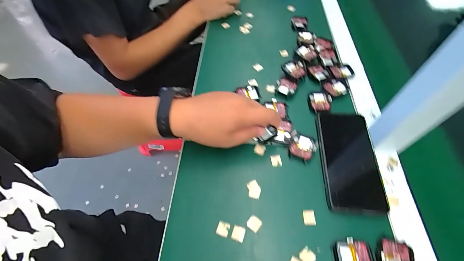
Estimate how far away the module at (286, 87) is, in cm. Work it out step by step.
Edges: (276, 82), (296, 90)
True size ≈ 4.1 cm
Apparent size = √((296 − 276)² + (90 − 82)²) = 22 px
Focal length ≈ 220 px
Depth = focal length × true size / apparent size = 220 × 4.1 / 22 = 41.0 cm
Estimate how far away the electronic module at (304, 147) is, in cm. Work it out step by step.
Edges: (292, 141), (315, 151)
True size ≈ 4.1 cm
Apparent size = √((315 − 292)² + (151 − 141)²) = 25 px
Depth = focal length × true size / apparent size = 220 × 4.1 / 25 = 36.1 cm
